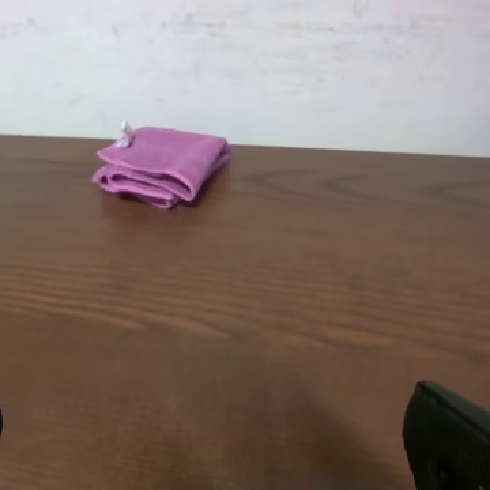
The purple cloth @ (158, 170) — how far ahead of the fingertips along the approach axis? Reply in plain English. Depth-wise, along the approach, the purple cloth @ (158, 170) lies in front of the fingers by 36.8 centimeters.
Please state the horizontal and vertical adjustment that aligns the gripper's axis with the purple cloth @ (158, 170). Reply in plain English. To center the purple cloth @ (158, 170) on the tool axis, the gripper moves 4.2 centimeters left and 5.8 centimeters down.
